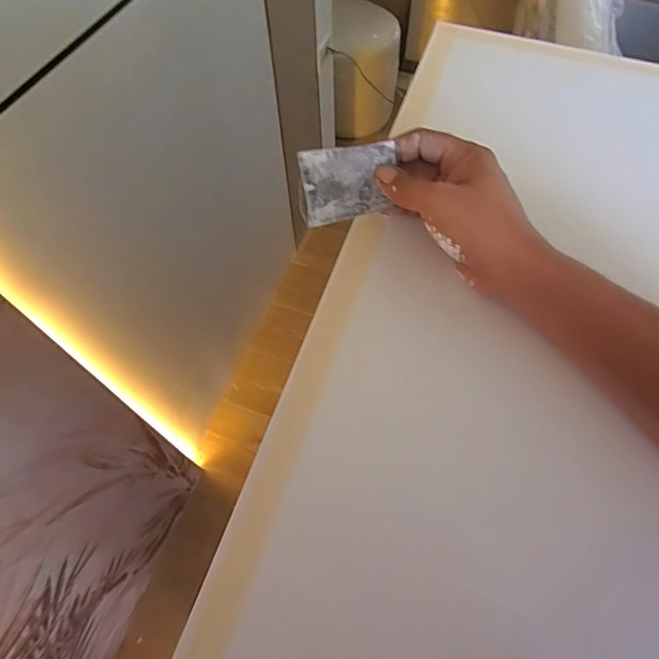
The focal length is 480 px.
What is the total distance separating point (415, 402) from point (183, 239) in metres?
1.028

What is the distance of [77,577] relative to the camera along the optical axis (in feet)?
3.672

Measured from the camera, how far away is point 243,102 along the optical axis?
1209 millimetres

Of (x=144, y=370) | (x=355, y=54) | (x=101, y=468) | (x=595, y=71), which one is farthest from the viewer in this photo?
(x=355, y=54)

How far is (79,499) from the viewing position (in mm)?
1025

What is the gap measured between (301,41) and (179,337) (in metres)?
0.931

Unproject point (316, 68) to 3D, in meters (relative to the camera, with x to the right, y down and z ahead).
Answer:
(-0.039, -0.857, 1.527)

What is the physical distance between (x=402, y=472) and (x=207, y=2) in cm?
102.3

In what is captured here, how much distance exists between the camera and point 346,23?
1.869 m

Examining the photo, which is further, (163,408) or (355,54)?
(355,54)

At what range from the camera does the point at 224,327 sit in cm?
151.2

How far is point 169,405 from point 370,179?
51.21 inches

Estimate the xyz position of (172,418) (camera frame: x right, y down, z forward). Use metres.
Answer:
(-0.460, 0.259, 1.526)

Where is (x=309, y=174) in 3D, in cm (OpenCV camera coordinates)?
(-1.3, -11.4, 34.9)

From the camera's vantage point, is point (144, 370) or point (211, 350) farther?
point (211, 350)

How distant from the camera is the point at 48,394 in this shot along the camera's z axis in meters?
0.801

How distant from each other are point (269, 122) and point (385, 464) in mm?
1208

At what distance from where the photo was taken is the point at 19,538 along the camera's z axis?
0.884 meters

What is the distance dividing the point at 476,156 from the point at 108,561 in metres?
1.263

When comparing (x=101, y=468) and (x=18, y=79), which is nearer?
(x=18, y=79)

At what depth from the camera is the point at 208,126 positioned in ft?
3.763

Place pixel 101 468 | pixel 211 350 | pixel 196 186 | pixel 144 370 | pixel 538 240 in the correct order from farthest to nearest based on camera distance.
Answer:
1. pixel 211 350
2. pixel 144 370
3. pixel 196 186
4. pixel 101 468
5. pixel 538 240

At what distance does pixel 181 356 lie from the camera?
4.755 feet
